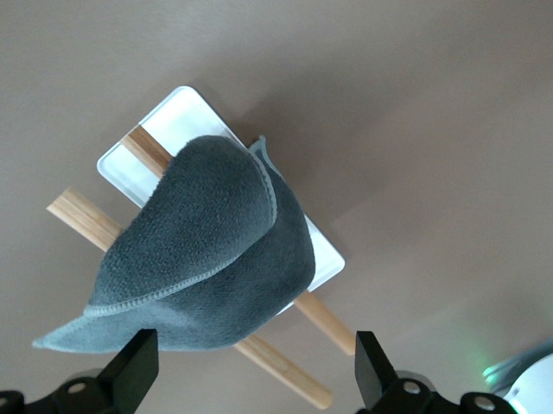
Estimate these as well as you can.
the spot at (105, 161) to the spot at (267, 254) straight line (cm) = 17
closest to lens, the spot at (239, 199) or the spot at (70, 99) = spot at (239, 199)
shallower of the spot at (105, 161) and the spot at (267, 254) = spot at (267, 254)
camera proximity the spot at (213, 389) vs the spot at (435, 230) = spot at (435, 230)
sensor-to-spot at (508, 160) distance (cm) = 35
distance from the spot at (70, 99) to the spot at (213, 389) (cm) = 37
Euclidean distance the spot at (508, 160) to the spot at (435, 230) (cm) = 10
